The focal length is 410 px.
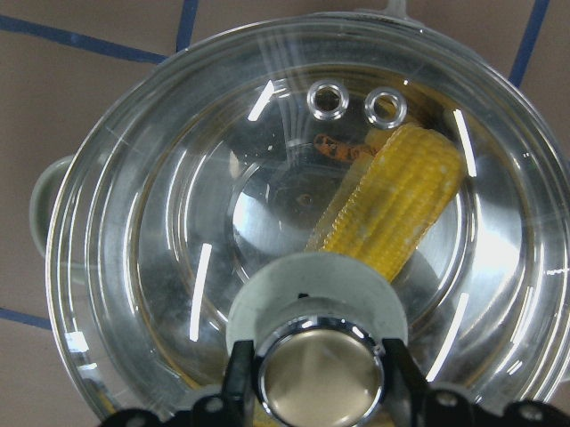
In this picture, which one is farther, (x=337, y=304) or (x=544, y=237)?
(x=544, y=237)

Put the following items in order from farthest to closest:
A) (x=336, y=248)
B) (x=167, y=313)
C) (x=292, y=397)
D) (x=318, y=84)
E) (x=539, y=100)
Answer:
(x=539, y=100) → (x=336, y=248) → (x=167, y=313) → (x=318, y=84) → (x=292, y=397)

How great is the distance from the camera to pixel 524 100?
166 mm

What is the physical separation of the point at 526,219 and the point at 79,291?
20.8cm

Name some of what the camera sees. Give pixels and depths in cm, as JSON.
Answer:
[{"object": "knob", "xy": [321, 378], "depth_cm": 12.4}]

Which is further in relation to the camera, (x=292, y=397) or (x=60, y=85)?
(x=60, y=85)

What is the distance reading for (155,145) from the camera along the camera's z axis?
0.618ft

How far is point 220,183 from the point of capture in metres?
0.234

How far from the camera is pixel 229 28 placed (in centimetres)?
30.0

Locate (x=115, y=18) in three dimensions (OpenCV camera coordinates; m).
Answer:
(-0.124, -0.143, 0.299)

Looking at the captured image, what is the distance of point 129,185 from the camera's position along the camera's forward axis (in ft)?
0.619

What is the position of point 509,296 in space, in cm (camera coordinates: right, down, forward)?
(11.3, 4.1, 20.8)

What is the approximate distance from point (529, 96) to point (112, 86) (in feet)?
1.022

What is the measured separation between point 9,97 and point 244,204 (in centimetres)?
21.3

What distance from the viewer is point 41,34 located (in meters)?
0.302

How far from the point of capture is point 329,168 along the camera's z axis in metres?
0.249

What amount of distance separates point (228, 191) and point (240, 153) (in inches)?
0.94

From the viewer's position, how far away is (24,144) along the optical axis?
0.321 m
